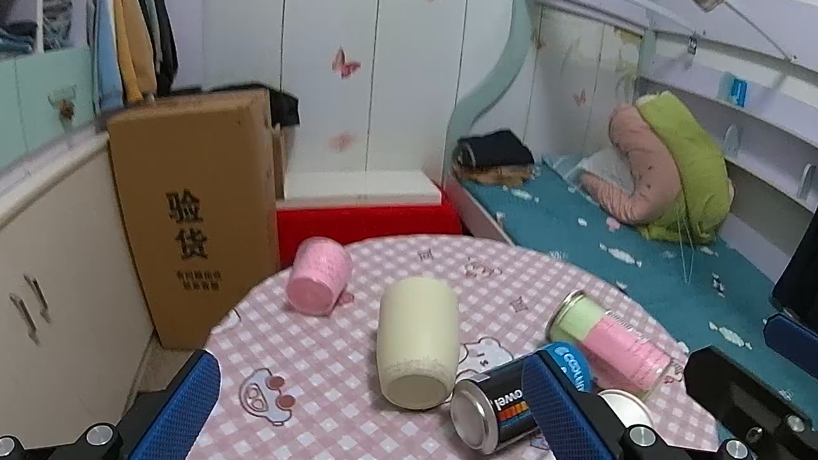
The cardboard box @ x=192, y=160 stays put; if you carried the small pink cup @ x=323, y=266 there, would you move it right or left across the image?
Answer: Left.
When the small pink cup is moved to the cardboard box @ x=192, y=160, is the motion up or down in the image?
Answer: Up.
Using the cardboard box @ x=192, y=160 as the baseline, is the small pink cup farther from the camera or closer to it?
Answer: Closer.
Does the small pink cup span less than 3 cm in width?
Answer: No.
